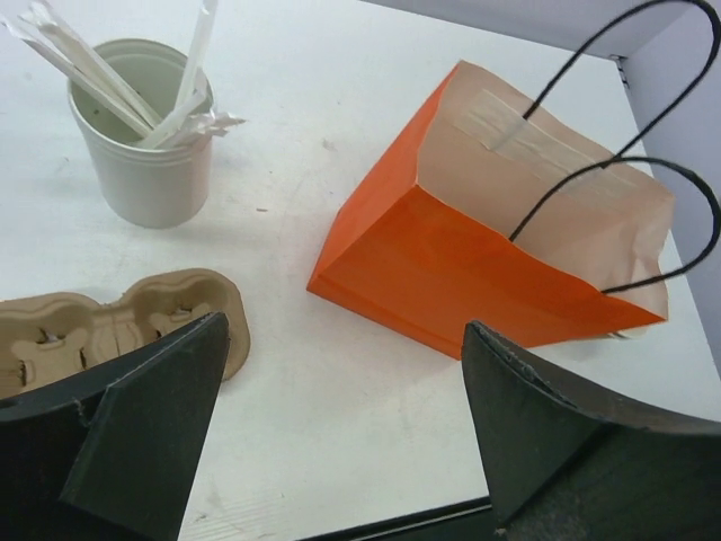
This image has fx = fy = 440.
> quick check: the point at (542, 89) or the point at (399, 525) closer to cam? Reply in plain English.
the point at (399, 525)
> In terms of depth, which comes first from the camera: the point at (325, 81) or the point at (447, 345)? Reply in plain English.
The point at (447, 345) is the nearer one.
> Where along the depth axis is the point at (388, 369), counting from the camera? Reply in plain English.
Estimated at 0.51 m.
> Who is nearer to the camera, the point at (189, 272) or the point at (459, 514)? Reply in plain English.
Going with the point at (189, 272).
